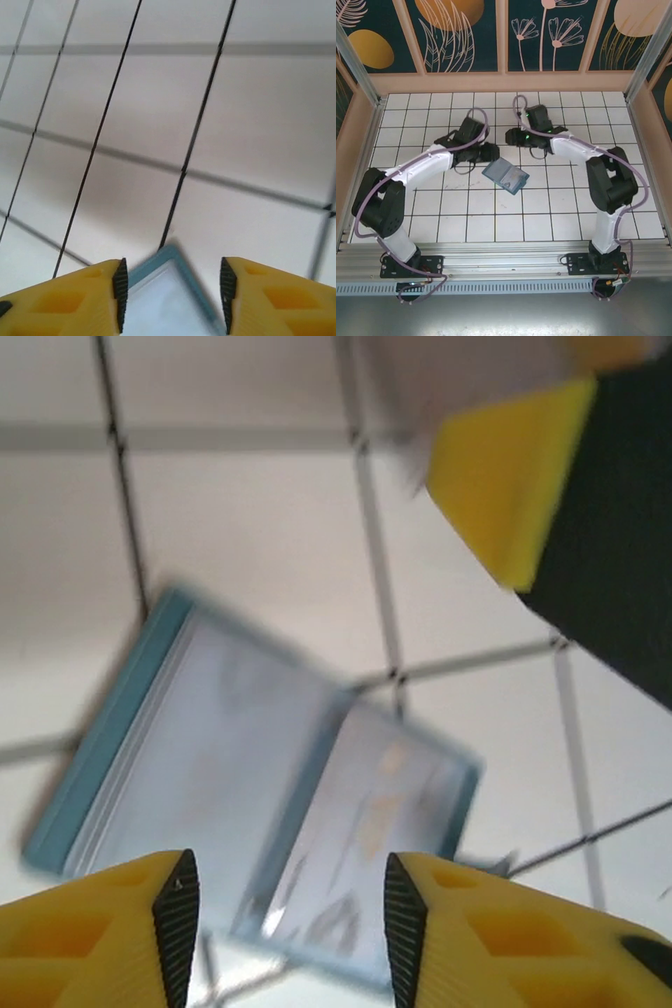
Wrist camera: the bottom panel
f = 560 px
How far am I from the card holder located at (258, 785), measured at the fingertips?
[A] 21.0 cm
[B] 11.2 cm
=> [B] 11.2 cm
